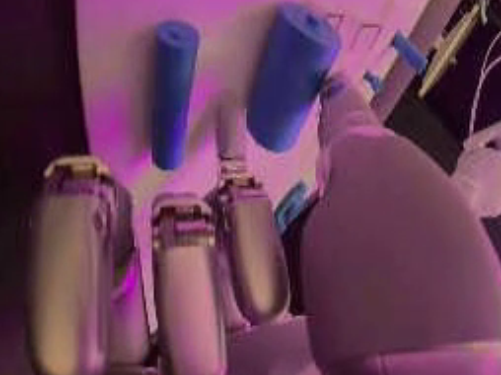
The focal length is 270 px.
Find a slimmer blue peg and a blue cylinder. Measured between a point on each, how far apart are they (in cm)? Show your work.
Slimmer blue peg: at (174, 91), depth ≈ 8.2 cm
Blue cylinder: at (292, 75), depth ≈ 12.2 cm
Gap across the image ≈ 4.2 cm
Depth gap = 12.2 - 8.2 = 4.0 cm
Distance = √(gap across the image² + depth gap²) = √(4.2² + 4.0²) = 5.8 cm
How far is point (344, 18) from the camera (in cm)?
14.1
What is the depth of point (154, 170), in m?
0.12
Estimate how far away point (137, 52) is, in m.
0.08
